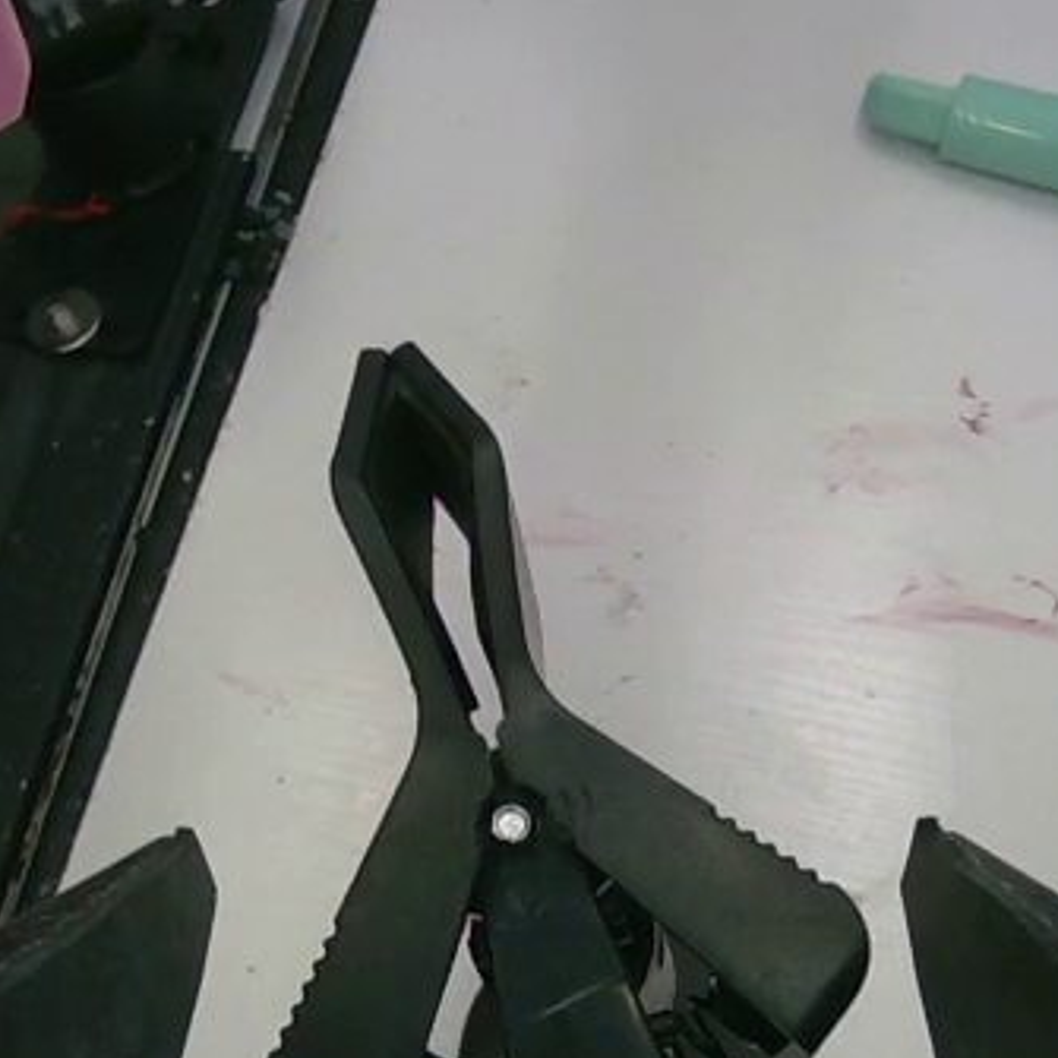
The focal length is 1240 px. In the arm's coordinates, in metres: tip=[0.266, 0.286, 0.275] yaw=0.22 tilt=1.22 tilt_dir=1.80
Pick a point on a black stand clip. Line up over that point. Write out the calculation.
Black stand clip: at (671, 964)
Going straight down, the gripper lands at: (554, 865)
Gap right in the image ≈ 0.013 m
Gap up in the image ≈ -0.017 m
Image right, in the arm's axes = (cos(yaw), sin(yaw)) = (cos(0.22), sin(0.22)) = (0.976, 0.218)
Image up, in the arm's axes = (-sin(yaw), cos(yaw)) = (-0.218, 0.976)
Move = gap right · image right + gap up · image up = 0.013 · (0.976, 0.218) + (-0.017) · (-0.218, 0.976) = (0.016, -0.014) m
New position = tip + move = (0.266, 0.286) + (0.016, -0.014) = (0.282, 0.272) m
Distance to move = √(0.016² + (-0.014)²) = 0.021 m
Lined up before moving (within 0.02 m)? 0.021 ≥ 0.02, so no
